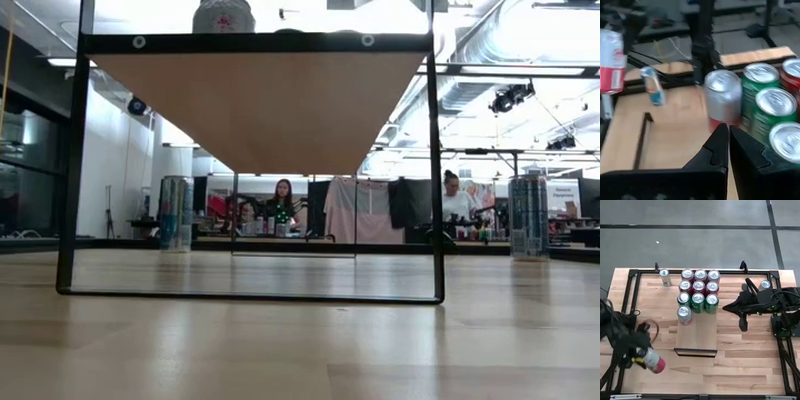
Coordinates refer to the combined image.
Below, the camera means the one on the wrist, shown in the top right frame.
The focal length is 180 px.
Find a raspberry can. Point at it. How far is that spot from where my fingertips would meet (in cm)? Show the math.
Where the fingertips would meet: pixel (732, 130), depth ≈ 10.9 cm
Raspberry can: pixel (606, 61), depth ≈ 34.0 cm
Forward = object depth − fingertip depth = 34.0 − 10.9 = 23.1 cm
Right of the fingertips ≈ -21.8 cm
Down from the fingertips ≈ -9.2 cm
Straight-line distance = √(forward² + right² + down²) = √(23.1² + (-21.8)² + (-9.2)²) = 33.1 cm
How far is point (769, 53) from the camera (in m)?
0.841
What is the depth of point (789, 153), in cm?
19.5
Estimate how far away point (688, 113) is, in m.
0.611
